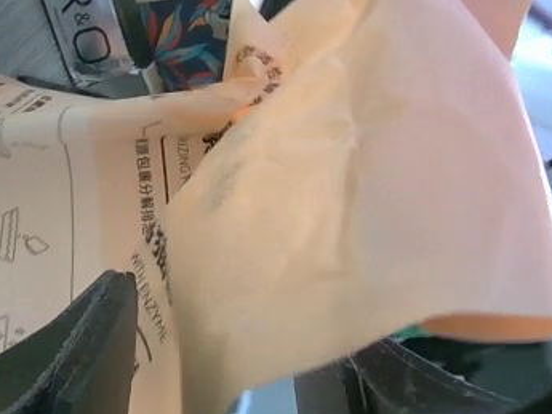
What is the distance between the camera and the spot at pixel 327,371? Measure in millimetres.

97 millimetres

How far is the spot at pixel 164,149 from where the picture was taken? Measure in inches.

8.6 inches

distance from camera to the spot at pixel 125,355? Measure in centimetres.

12.2 centimetres

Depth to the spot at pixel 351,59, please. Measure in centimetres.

13.2 centimetres

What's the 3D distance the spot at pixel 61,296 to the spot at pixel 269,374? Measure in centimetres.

11.7 centimetres

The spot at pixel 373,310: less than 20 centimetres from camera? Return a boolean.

true

